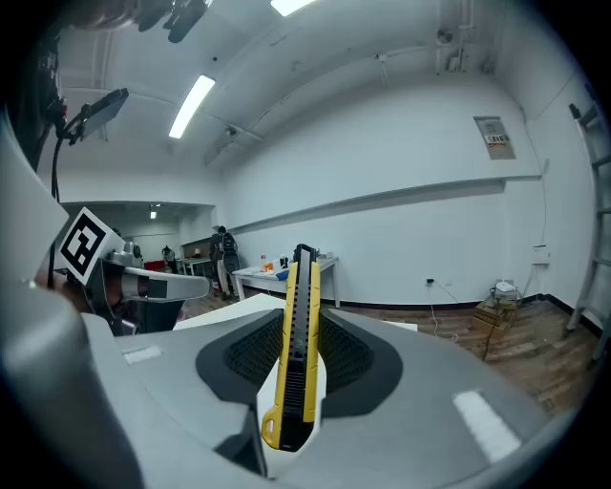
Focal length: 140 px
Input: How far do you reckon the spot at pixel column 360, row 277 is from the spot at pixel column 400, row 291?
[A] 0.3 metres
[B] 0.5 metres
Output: [B]
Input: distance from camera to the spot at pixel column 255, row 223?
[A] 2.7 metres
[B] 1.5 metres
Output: [A]
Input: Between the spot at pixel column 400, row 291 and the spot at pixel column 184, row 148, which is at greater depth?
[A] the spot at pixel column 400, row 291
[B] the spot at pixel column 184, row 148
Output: [B]
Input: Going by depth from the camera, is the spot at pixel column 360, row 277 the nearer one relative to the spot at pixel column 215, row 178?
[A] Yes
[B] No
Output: [A]
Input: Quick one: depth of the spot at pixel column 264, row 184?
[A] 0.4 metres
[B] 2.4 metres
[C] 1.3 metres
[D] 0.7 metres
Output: [B]
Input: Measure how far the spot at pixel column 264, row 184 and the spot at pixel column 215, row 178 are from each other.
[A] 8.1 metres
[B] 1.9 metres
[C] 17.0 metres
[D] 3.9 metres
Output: [B]
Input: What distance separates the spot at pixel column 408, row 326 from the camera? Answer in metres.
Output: 0.4 metres
